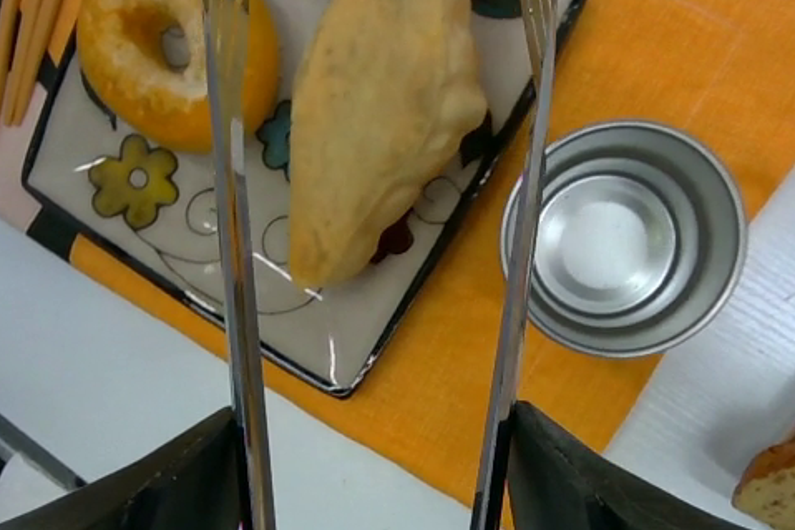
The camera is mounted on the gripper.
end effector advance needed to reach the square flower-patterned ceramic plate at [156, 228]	166 millimetres
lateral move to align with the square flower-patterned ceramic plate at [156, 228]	114 millimetres to the left
